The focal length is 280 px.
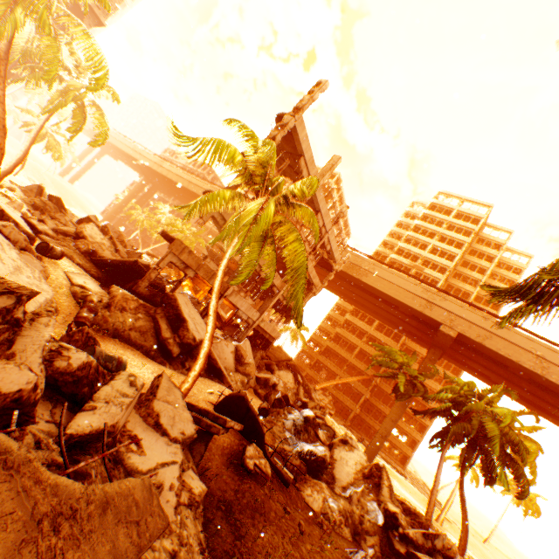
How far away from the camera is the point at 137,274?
14.5m

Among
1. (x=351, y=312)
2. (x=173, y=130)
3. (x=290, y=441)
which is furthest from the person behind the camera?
(x=351, y=312)

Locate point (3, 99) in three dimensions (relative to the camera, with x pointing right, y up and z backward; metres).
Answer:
(-12.18, 7.97, -12.35)

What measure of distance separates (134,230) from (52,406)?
8429cm

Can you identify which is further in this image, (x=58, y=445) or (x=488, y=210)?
(x=488, y=210)

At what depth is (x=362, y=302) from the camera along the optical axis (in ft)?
138

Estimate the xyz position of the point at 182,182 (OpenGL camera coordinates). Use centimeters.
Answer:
(-1996, 1978, -5728)

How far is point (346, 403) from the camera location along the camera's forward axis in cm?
4481

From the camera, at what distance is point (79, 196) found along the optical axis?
72.0 meters

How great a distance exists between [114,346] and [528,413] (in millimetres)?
40005

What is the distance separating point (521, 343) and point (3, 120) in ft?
131

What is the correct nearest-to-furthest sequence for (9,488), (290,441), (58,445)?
(9,488)
(58,445)
(290,441)

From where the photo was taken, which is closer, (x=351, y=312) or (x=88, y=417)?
(x=88, y=417)

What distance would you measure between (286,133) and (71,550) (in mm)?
15815

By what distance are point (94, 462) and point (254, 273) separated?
22301 mm

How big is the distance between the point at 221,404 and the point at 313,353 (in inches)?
1861

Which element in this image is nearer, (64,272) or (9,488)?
(9,488)

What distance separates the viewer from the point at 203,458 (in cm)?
764

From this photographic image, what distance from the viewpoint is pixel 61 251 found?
11258mm

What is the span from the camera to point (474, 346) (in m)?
29.2

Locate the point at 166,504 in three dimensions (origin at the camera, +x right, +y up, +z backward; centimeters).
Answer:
(-196, -390, -485)

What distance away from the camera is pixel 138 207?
201ft

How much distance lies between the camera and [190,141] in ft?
24.0
